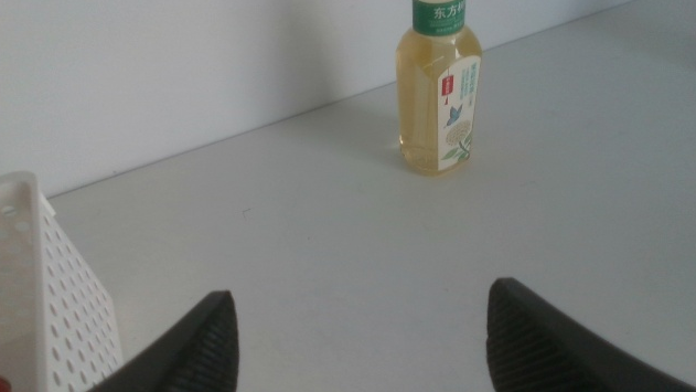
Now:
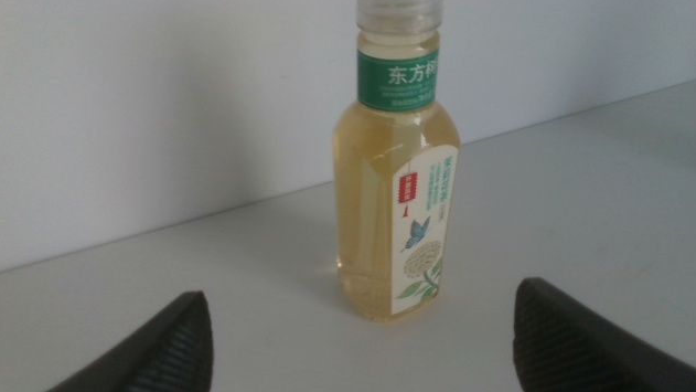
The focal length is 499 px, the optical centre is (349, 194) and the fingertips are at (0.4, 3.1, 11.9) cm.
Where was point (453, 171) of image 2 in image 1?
[478, 73]
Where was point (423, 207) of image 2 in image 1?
[457, 97]
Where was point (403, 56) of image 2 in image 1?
[443, 1]
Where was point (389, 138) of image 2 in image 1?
[434, 53]
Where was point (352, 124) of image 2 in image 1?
[409, 44]
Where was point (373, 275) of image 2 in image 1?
[425, 146]
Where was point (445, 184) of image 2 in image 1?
[472, 82]
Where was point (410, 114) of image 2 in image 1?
[448, 37]
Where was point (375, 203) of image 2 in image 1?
[426, 97]
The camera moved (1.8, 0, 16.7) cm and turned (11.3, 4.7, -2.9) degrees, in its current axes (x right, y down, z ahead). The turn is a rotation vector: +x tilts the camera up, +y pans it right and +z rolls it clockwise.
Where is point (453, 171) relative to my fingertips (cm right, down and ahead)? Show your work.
In image 1: (478, 73)
Lens distortion: small, but the shift is too small to rely on once the turn is undone
Depth by eye: about 28.8 cm
Right of the camera = (x - centre x) * depth / focal length = (453 - 349) * 28.8 / 499 = 6.0 cm
Down from the camera = (y - centre y) * depth / focal length = (171 - 194) * 28.8 / 499 = -1.3 cm
Offset = (right, down, depth) - fingertips = (6.0, -1.3, 28.8) - (0.4, 3.1, 11.9) = (5.6, -4.4, 16.9) cm
Between the fingers? no
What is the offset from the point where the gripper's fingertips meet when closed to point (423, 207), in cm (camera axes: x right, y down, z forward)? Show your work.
In image 1: (457, 97)
Lens distortion: small
With the camera's turn undone = (457, 97) rotated by (-11.3, -4.7, 2.9) degrees = (415, 202)
Shift in x = 415 - 423 = -8 px, too small to triangulate
Depth by eye: about 28.1 cm
Right of the camera = (x - centre x) * depth / focal length = (423 - 349) * 28.1 / 499 = 4.2 cm
Down from the camera = (y - centre y) * depth / focal length = (207 - 194) * 28.1 / 499 = 0.7 cm
Offset = (right, down, depth) - fingertips = (4.2, 0.7, 28.1) - (0.4, 3.1, 11.9) = (3.8, -2.4, 16.2) cm
Between the fingers? no
